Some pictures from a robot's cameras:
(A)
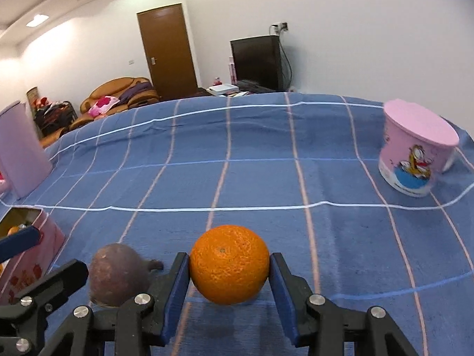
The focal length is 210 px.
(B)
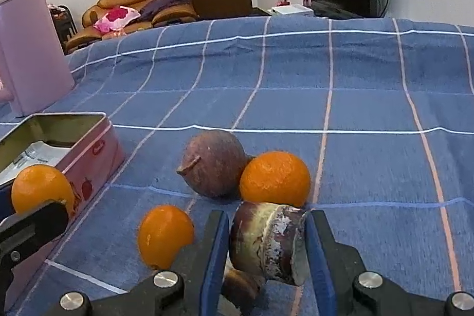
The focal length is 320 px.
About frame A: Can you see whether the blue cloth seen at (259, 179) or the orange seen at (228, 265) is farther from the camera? blue cloth
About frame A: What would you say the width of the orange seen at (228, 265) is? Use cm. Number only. 4.2
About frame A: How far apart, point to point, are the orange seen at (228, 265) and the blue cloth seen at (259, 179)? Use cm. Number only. 14.8
